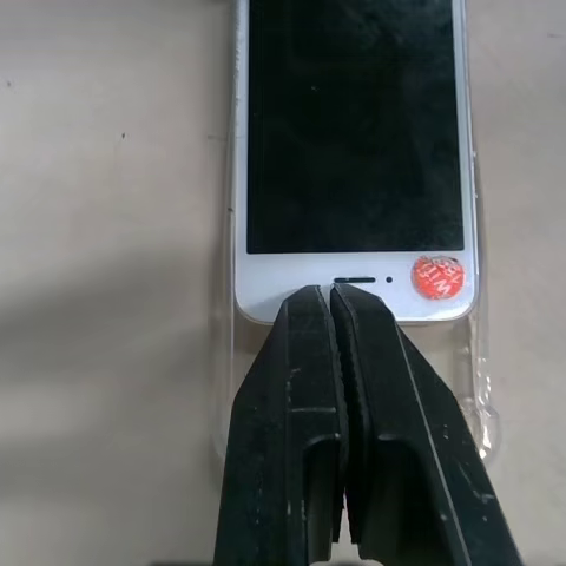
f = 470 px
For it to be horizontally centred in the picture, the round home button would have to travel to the left.
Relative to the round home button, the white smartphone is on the left in the image.
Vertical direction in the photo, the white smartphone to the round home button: down.
